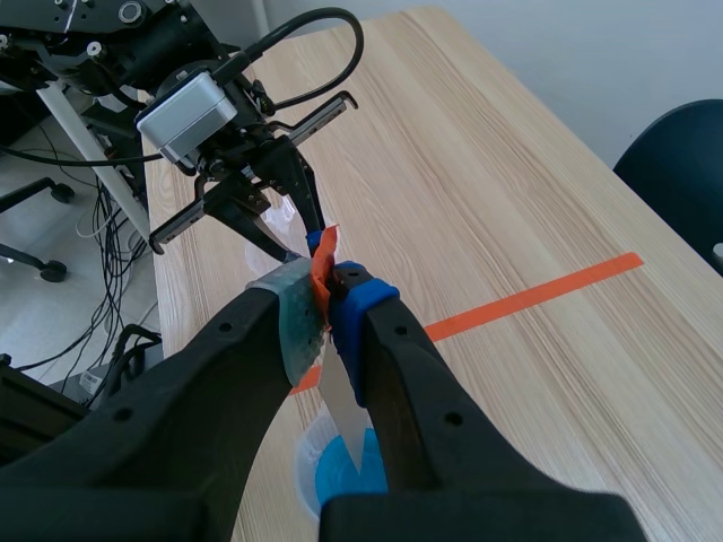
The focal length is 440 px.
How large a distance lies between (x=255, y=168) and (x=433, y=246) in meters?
0.288

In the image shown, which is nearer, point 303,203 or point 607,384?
point 303,203

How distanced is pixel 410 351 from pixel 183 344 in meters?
0.455

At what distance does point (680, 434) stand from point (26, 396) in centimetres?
60.1

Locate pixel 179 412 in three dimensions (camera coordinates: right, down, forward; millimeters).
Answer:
(-29, 22, 68)

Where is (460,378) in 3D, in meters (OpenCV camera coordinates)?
(0.090, 0.109, 0.437)

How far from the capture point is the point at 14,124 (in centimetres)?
195.2

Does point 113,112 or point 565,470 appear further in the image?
point 113,112

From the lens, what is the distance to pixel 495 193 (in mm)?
572

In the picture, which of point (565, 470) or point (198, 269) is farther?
point (198, 269)

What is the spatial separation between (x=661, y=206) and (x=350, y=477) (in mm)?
553

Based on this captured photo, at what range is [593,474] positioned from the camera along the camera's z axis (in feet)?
1.243

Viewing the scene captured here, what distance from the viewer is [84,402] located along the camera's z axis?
0.667 metres

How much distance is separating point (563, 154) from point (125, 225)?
1.529 meters

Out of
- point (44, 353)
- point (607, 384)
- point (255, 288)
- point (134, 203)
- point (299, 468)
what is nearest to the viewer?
point (255, 288)

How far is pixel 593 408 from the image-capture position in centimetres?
41.0

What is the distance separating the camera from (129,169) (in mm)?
1314

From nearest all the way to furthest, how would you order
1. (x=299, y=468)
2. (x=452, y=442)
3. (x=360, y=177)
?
(x=452, y=442), (x=299, y=468), (x=360, y=177)

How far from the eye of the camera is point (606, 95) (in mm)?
956

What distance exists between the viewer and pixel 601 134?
1019 millimetres

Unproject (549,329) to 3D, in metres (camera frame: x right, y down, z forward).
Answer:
(0.188, 0.063, 0.459)

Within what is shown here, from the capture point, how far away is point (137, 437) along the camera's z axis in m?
0.060

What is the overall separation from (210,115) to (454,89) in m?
0.550
